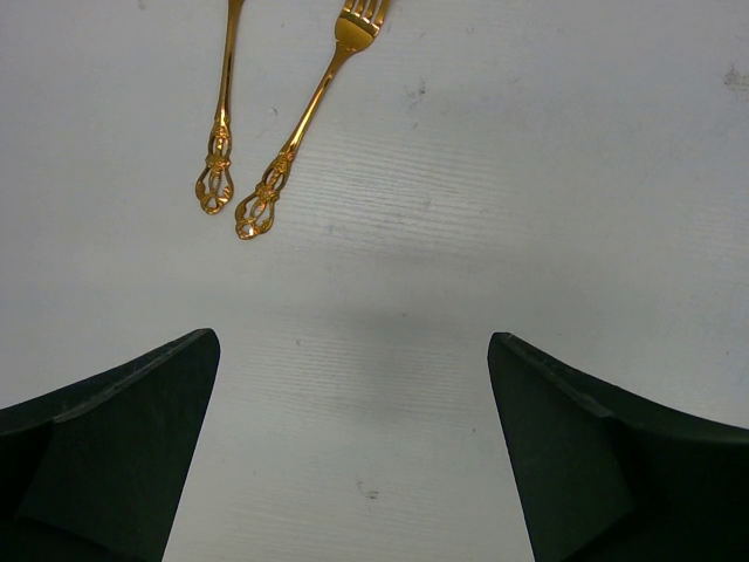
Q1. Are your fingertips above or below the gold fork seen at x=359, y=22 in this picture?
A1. below

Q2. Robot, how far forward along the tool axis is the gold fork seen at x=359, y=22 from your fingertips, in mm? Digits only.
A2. 227

